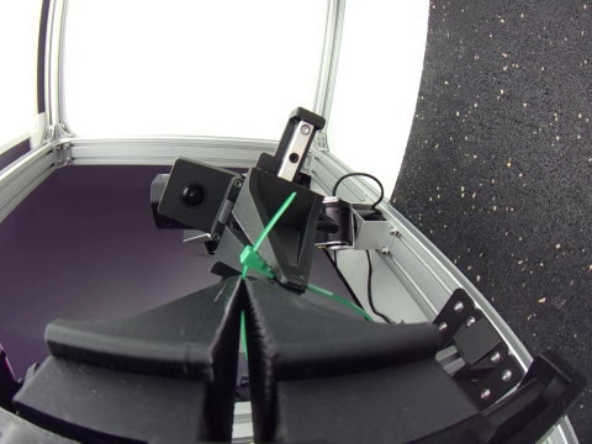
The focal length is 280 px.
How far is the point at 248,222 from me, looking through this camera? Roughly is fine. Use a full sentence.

The range from the camera to the point at 248,222 is 14 centimetres.

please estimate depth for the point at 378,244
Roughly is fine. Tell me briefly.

The depth of the point at 378,244 is 48 centimetres.

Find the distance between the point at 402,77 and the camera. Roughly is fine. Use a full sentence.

The camera sees the point at 402,77 at a depth of 45 centimetres.

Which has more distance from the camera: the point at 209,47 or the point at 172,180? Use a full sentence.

Comparing the point at 209,47 and the point at 172,180, the more distant object is the point at 209,47.

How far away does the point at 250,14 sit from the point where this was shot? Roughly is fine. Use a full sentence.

From the lens, the point at 250,14 is about 58 centimetres away.

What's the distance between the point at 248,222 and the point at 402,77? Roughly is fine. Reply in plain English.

Straight-line distance, the point at 248,222 to the point at 402,77: 47 centimetres.

